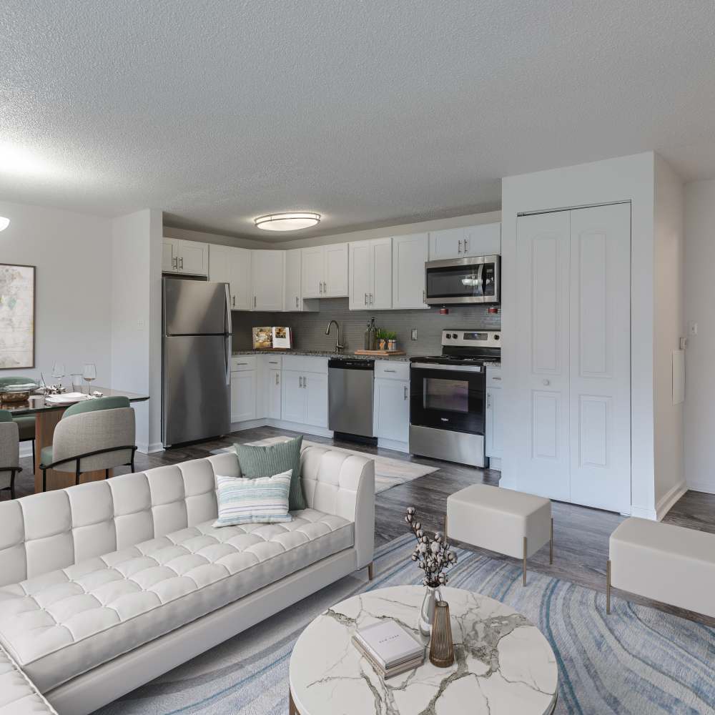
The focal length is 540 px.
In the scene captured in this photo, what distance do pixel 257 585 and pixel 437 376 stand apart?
3.31 meters

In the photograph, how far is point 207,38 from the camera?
2225mm

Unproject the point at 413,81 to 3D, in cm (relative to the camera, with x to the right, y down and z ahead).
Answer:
(27, -134, 261)

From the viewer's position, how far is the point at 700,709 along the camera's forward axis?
181 cm

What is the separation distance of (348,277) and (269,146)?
2.77 metres

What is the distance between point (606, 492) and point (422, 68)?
3019 millimetres

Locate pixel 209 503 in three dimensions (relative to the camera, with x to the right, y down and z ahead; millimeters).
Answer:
(-710, 703, 2580)

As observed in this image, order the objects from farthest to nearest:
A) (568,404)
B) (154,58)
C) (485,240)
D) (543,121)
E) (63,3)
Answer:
(485,240)
(568,404)
(543,121)
(154,58)
(63,3)

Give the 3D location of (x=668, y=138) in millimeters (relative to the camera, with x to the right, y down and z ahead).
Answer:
(1913, -1350, 3307)

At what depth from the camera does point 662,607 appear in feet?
8.18

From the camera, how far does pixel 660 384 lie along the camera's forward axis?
3.75m

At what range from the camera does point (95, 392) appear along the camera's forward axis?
162 inches

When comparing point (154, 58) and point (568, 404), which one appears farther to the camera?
point (568, 404)

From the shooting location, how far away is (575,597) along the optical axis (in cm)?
256

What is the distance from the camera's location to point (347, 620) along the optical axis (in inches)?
69.5

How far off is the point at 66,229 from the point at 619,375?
5.36 meters

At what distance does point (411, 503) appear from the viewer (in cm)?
397

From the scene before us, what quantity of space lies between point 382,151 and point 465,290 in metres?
1.79

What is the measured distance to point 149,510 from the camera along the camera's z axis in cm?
236

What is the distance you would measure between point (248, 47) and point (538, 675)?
2544 mm

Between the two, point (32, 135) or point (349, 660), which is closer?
point (349, 660)

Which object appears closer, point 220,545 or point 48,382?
point 220,545

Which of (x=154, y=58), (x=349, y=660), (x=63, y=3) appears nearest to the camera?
(x=349, y=660)
